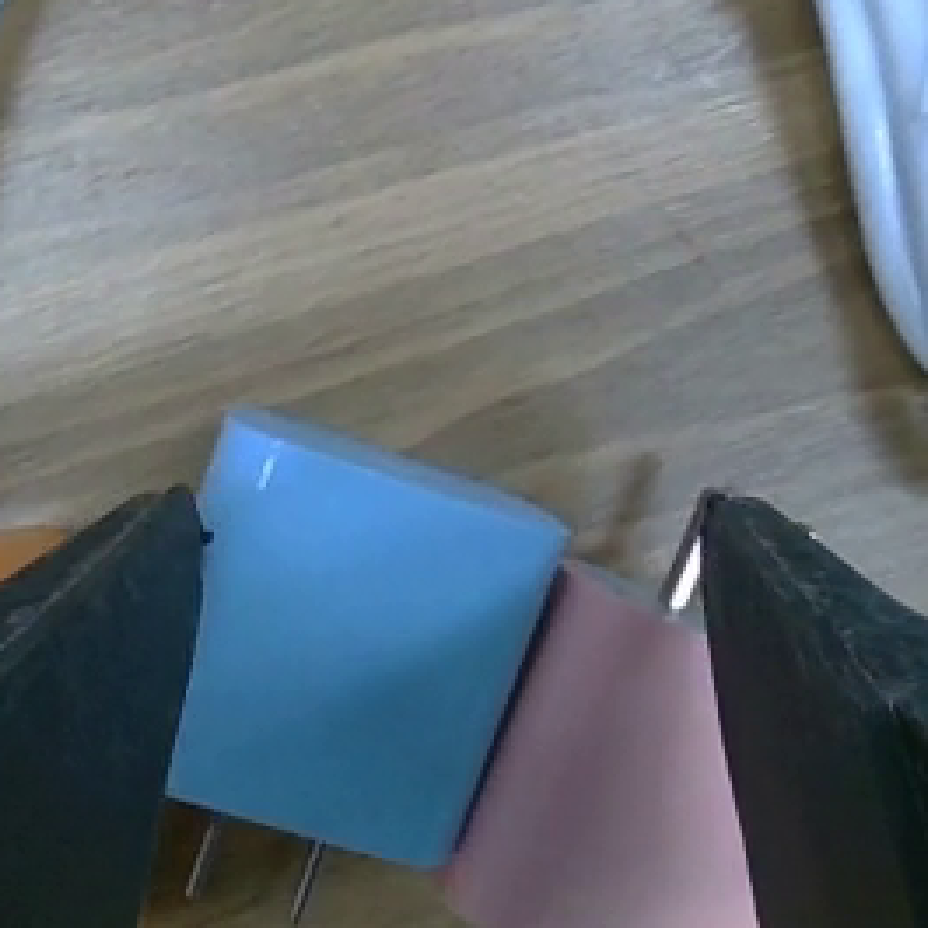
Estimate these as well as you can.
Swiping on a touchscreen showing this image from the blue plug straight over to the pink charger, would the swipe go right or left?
right
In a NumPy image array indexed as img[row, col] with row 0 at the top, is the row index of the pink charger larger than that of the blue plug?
yes
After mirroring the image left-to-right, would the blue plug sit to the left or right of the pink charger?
right
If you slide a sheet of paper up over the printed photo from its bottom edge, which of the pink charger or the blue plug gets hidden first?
the pink charger
